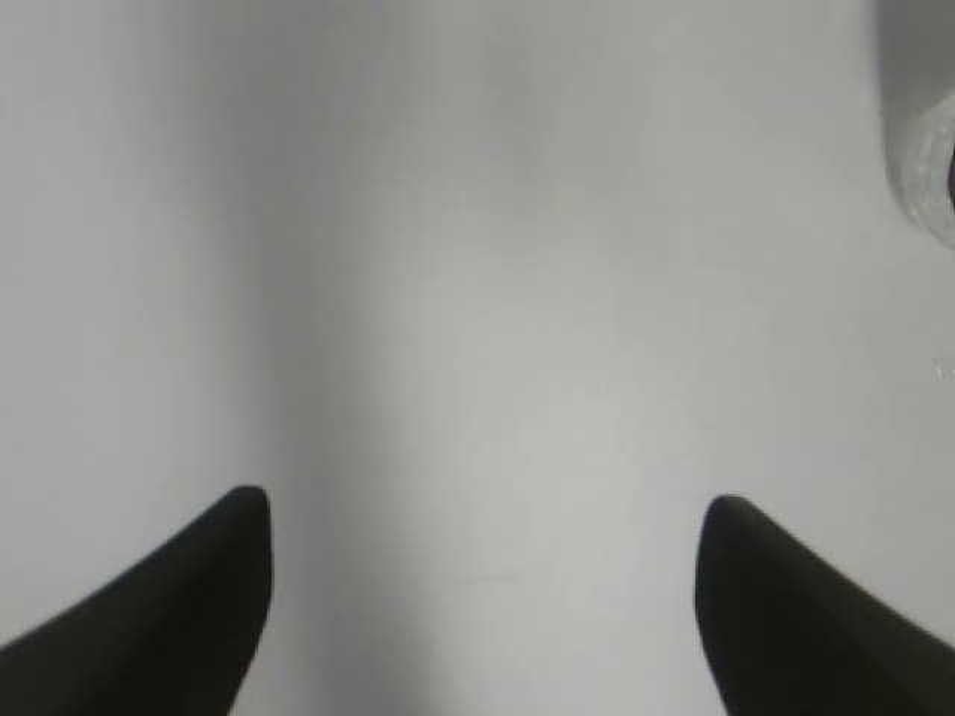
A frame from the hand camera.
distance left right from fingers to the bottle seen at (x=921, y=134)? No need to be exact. About 16 centimetres to the right.
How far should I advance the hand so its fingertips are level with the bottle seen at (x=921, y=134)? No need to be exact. 18 centimetres along the approach axis.
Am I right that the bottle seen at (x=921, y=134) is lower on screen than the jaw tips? No.
